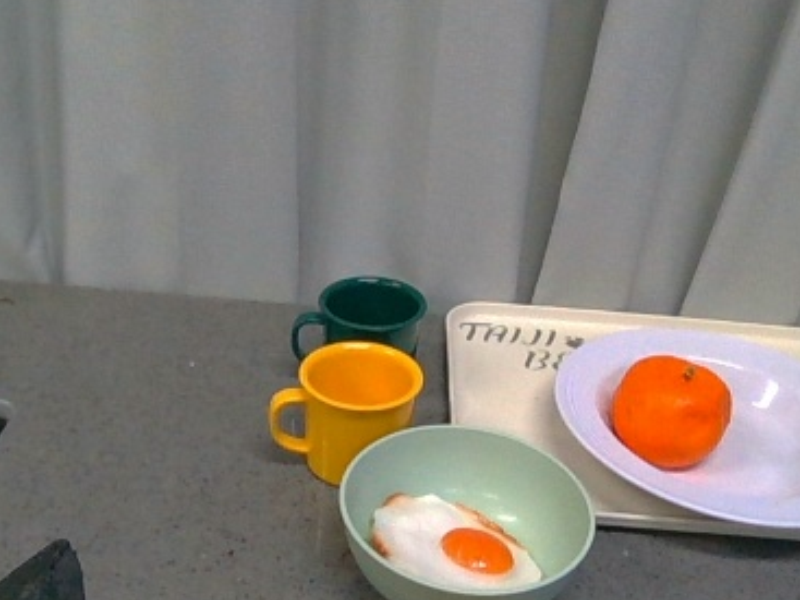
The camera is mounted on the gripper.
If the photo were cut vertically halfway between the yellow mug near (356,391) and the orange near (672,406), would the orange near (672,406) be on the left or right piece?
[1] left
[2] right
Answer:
2
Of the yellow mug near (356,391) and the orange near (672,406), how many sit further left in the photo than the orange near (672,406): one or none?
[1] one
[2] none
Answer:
1
